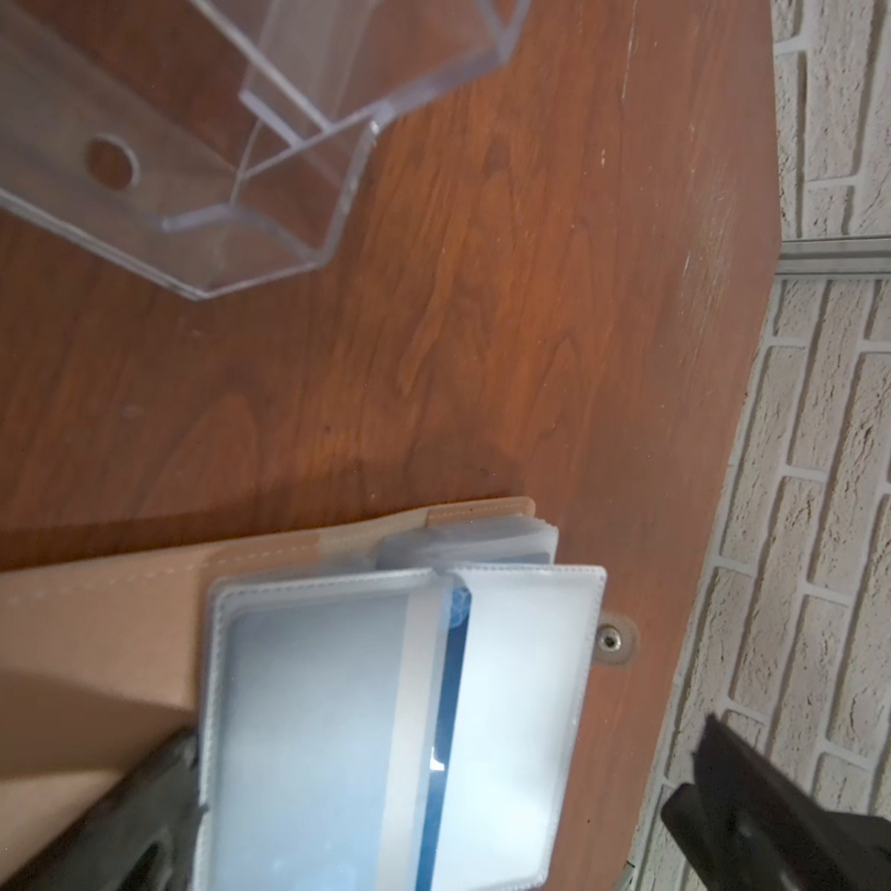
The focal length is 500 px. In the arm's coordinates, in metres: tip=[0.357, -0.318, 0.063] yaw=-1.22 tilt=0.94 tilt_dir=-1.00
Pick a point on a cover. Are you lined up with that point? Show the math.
Cover: pixel (61, 655)
Spot straight below the gripper: (345, 673)
Error right in the image ≈ -0.044 m
Error up in the image ≈ 0.025 m
Image right, in the arm's axes = (cos(yaw), sin(yaw)) = (cos(-1.22), sin(-1.22)) = (0.344, -0.939)
Image up, in the arm's axes = (-sin(yaw), cos(yaw)) = (0.939, 0.344)
Move = error right * image right + error up * image up = -0.044 * (0.344, -0.939) + 0.025 * (0.939, 0.344) = (0.008, 0.050) m
New position = tip + move = (0.357, -0.318) + (0.008, 0.050) = (0.365, -0.268) m
Distance to move = sqrt(0.008^2 + 0.050^2) = 0.051 m
Lined up (within 0.02 m)? 0.051 >= 0.02, so no
